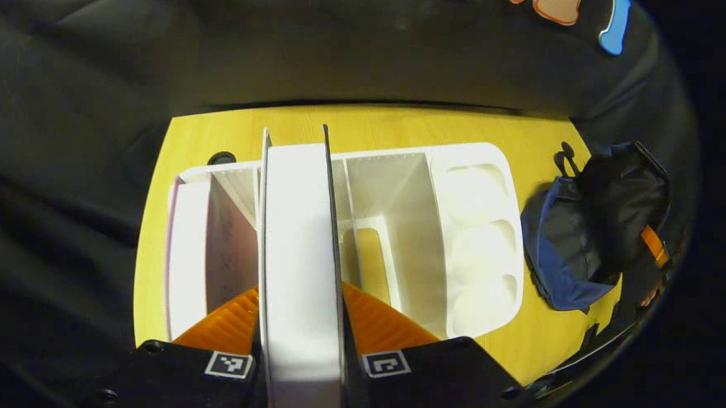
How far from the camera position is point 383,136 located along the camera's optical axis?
490mm

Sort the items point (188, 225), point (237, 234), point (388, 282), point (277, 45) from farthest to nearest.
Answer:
1. point (388, 282)
2. point (277, 45)
3. point (237, 234)
4. point (188, 225)

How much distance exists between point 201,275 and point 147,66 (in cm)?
38.3

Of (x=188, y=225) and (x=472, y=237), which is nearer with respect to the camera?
(x=188, y=225)

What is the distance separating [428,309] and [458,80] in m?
0.41

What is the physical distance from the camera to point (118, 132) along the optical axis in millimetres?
317

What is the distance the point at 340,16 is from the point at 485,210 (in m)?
0.31

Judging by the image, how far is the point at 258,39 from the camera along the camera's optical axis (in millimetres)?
260

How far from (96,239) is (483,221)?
74.2 centimetres

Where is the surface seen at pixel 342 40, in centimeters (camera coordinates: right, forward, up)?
(-1.6, 29.2, 24.8)

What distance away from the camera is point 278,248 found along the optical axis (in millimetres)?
116

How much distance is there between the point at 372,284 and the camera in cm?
37.6

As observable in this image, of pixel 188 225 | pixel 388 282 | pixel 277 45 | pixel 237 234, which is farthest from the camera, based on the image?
pixel 388 282

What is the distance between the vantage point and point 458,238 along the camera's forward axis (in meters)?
0.25

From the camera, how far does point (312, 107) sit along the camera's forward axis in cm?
49.1

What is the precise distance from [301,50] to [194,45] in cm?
15.4

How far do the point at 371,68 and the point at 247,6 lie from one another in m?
0.22

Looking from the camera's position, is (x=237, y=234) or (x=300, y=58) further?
(x=300, y=58)

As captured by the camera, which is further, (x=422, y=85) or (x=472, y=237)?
(x=422, y=85)

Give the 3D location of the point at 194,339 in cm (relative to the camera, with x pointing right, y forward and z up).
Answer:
(-5.9, 7.3, -6.2)

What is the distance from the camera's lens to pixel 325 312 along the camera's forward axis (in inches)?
4.20

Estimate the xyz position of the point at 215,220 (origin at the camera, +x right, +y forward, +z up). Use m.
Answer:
(-0.099, 0.158, -0.015)

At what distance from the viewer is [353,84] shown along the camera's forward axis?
413mm
